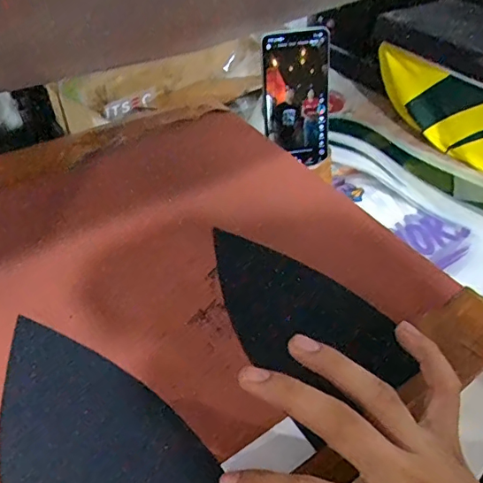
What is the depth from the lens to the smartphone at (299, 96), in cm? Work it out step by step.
Edge pixels: (308, 27), (308, 166)
Real span across the line of sight ≈ 16.1 cm
Span in pixels = 166 - 27 = 139 px
Focal length ≈ 500 px
Depth = focal length * real span / span in pixels = 500 * 16.1 / 139 = 57.9 cm
